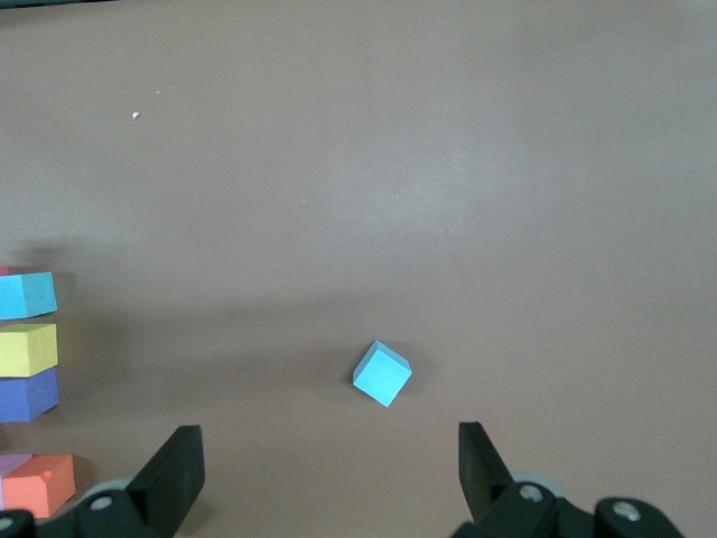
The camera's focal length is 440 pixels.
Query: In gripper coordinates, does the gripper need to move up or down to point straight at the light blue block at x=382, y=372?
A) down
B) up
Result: A)
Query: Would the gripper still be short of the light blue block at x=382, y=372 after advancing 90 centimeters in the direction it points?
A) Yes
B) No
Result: B)
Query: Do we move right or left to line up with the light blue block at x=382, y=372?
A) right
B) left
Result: A)
